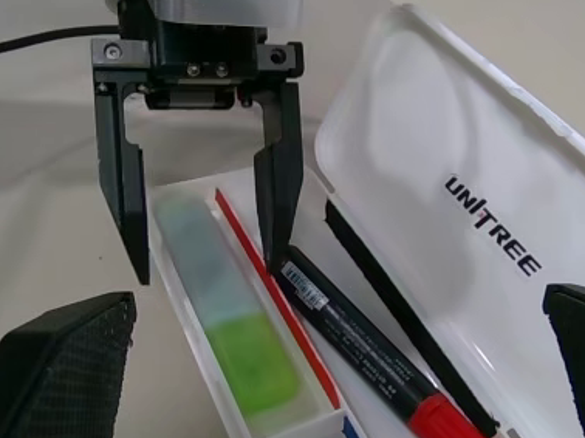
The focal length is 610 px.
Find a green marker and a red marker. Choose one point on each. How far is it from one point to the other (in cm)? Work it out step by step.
Green marker: at (243, 338), depth ≈ 23.4 cm
Red marker: at (342, 325), depth ≈ 23.5 cm
Difference across the image ≈ 3.8 cm
Depth difference = 23.5 − 23.4 = 0.1 cm
Straight-line distance = √(difference across the image² + depth difference²) = √(3.8² + 0.1²) = 3.8 cm
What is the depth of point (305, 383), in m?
0.227
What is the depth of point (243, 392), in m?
0.219
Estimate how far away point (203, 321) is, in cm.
24.0
